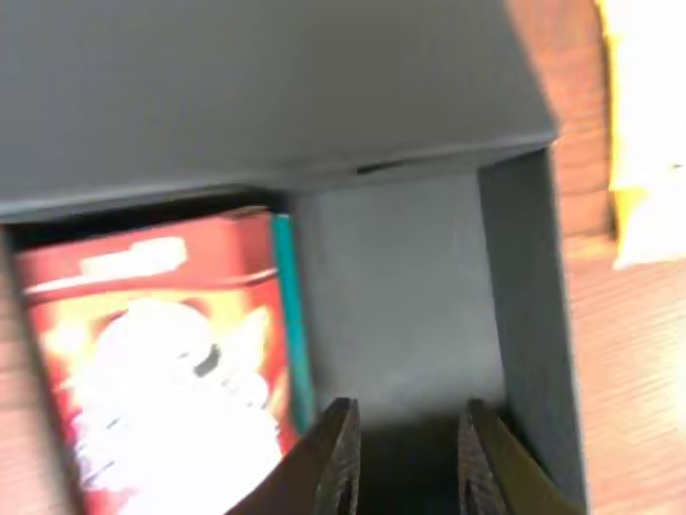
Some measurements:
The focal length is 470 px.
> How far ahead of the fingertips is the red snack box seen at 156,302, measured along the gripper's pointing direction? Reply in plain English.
For the fingertips to be even with the red snack box seen at 156,302, the arm must advance 5.4 centimeters.
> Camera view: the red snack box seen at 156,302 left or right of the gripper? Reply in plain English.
The red snack box seen at 156,302 is positioned to the gripper's left.
